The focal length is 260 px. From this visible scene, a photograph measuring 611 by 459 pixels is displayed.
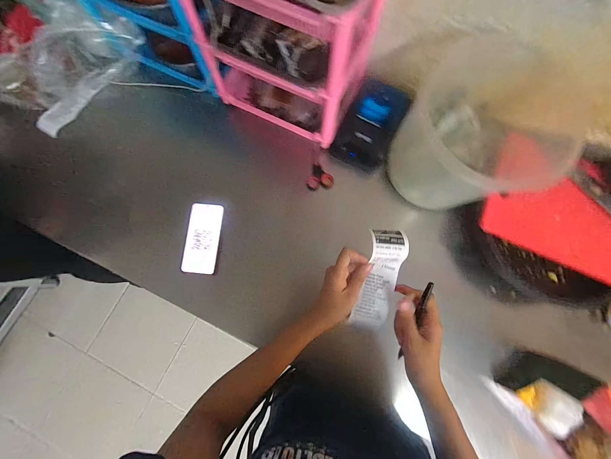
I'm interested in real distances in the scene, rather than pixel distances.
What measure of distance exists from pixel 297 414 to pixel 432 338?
313 millimetres

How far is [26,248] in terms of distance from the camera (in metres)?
1.090

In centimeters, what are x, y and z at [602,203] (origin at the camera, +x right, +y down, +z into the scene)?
(61.5, -5.3, 53.2)

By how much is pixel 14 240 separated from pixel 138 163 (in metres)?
0.744

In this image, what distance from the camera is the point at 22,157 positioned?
2.645 ft

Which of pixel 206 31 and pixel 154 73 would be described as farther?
pixel 154 73

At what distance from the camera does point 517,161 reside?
0.552m

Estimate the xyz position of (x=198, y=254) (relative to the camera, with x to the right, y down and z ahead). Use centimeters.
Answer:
(-24.2, 5.7, 58.1)

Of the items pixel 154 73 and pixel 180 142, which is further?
pixel 180 142

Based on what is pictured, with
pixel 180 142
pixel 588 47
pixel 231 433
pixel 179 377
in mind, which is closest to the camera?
pixel 231 433

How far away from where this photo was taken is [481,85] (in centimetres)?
49.8

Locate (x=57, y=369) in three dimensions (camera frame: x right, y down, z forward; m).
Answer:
(-1.232, 0.696, 1.280)

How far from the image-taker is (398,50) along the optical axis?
50.8cm

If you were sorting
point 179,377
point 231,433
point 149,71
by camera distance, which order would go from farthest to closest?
1. point 179,377
2. point 149,71
3. point 231,433

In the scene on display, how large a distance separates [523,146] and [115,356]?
1.823 m

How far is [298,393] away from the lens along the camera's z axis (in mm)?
513

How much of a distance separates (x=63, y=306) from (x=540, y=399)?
71.81 inches

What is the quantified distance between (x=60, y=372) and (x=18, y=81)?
4.618ft

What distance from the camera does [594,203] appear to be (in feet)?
1.760

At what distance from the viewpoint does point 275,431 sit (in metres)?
0.476

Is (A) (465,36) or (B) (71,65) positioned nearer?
(A) (465,36)

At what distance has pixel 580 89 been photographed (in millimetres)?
446

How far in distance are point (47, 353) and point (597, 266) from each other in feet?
6.645
